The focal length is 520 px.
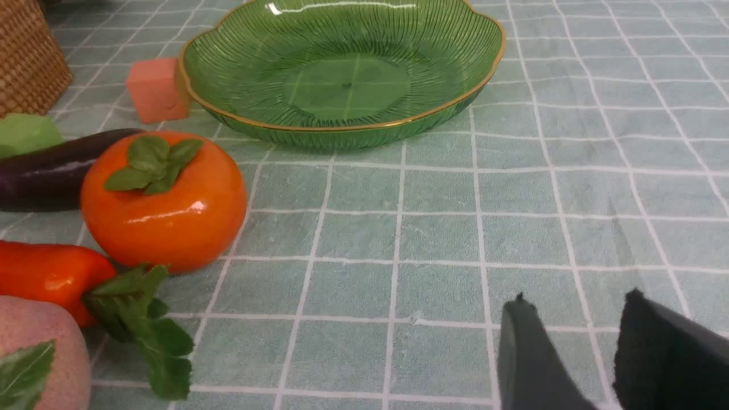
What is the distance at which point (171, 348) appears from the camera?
234 mm

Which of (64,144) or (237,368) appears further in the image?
(64,144)

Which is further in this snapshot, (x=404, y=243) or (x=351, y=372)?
(x=404, y=243)

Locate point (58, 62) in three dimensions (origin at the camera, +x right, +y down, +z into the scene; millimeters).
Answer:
(-276, -133, 452)

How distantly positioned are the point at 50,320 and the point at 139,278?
4.1cm

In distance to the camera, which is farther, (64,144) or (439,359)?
(64,144)

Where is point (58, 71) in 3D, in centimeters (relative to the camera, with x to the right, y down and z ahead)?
(-27.5, -12.5, 45.1)

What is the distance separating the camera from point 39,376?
187 mm

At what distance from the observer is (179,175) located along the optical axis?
267 mm

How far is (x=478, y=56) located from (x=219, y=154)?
0.758 feet

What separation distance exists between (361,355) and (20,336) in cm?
14.3

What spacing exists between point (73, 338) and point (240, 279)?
9.1 centimetres

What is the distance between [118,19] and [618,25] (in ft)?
1.716

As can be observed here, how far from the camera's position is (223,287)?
0.289 metres

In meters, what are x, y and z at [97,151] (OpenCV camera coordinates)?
(-0.172, -0.039, 0.321)

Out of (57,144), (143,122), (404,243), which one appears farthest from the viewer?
(143,122)

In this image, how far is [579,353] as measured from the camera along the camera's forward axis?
0.247 meters

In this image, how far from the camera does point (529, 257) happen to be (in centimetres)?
29.1

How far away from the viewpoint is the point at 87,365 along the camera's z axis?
0.718 feet

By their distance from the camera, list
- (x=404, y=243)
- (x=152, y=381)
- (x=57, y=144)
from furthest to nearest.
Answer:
1. (x=57, y=144)
2. (x=404, y=243)
3. (x=152, y=381)

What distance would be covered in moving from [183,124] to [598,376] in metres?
0.339

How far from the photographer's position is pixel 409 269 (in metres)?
0.291

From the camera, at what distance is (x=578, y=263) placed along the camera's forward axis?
0.287 m
